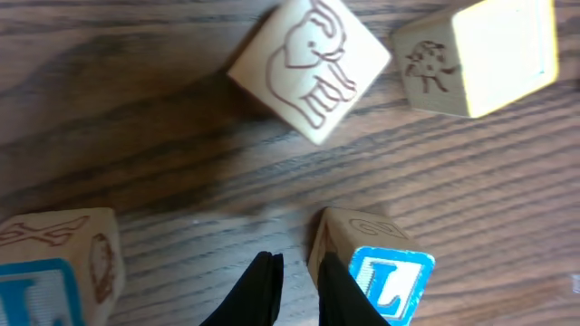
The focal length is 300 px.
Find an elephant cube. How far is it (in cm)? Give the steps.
Position in the image: (308, 58)
Opposite edges: (264, 22), (358, 99)
Size in pixels = sqrt((358 - 264)^2 + (99 - 22)^2) = 122 px
Real size: about 3.0 cm
Depth = focal length * real size / size in pixels = 300 * 3.0 / 122 = 7.4 cm
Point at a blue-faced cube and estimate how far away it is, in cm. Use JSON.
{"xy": [54, 265], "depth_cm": 7.2}
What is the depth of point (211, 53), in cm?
9.4
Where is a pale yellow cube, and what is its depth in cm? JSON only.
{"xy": [480, 54], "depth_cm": 8.2}
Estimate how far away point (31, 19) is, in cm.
8.4
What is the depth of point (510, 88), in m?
0.086
